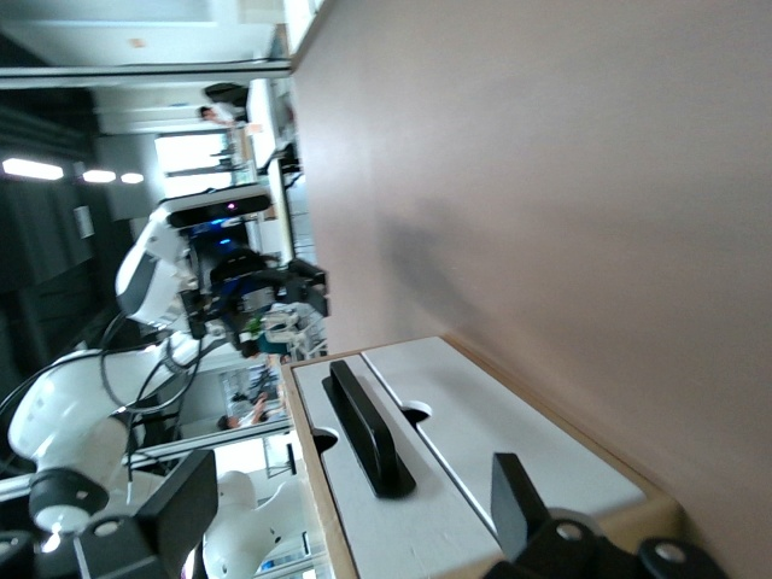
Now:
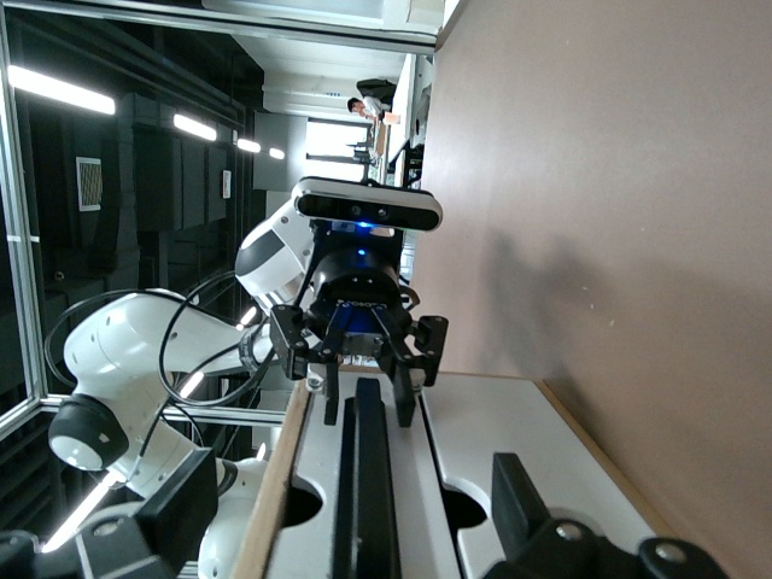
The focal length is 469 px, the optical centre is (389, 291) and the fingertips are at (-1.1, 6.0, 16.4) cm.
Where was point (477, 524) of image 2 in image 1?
[425, 418]
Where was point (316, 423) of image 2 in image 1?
[311, 400]
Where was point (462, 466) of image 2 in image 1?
[410, 392]
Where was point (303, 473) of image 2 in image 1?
[318, 426]
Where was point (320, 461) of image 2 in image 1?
[325, 417]
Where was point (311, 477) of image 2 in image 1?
[323, 426]
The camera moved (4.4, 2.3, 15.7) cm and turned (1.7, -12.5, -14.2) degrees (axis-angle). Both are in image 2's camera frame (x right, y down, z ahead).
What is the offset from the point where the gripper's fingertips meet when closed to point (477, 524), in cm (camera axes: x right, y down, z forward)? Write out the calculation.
Same point in image 1: (425, 418)
Lens distortion: small
Corrected for the turn = (425, 418) rotated by (-1.7, 12.5, 14.2) degrees = (495, 456)
Shift in y = 456 − 524 = -68 px
Pixels from centre = 456 − 291 = 165 px
Depth = (focal length × move down − pixels from centre × move ahead) / shift = (469 × 2.3 − 165 × 15.7) / (-68) = (1078.7 − 2590.5) / (-68) = -1511.8 / (-68) = 22.2 cm
Right of the camera = (x − centre x) × depth / focal length = (477 − 389) × 22.2 / 469 = 4.2 cm
Down from the camera = (y − centre y) × depth / focal length = (524 − 291) × 22.2 / 469 = 11.0 cm
From the fingertips = (right, down, depth) − fingertips = (4.2, 11.0, 22.2) − (-1.1, 6.0, 16.4) = (5.3, 5.0, 5.8) cm
Is that point where the fingertips would close? no
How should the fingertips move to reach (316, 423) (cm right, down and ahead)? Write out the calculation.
Same point in image 1: (311, 400)
Lens distortion: small
Corrected for the turn = (311, 400) rotated by (-1.7, 12.5, 14.2) degrees = (387, 403)
Shift in x = 387 − 316 = 71 px
Pixels from centre = 387 − 389 = -2 px
Depth = (focal length × move right − pixels from centre × move ahead) / shift = (469 × 4.4 − (-2) × 15.7) / 71 = (2063.6 − (-31.4)) / 71 = 2095 / 71 = 29.5 cm
Right of the camera = (x − centre x) × depth / focal length = (316 − 389) × 29.5 / 469 = -4.6 cm
Down from the camera = (y − centre y) × depth / focal length = (423 − 291) × 29.5 / 469 = 8.3 cm
From the fingertips = (right, down, depth) − fingertips = (-4.6, 8.3, 29.5) − (-1.1, 6.0, 16.4) = (-3.5, 2.3, 13.1) cm
Is that point where the fingertips would close? no
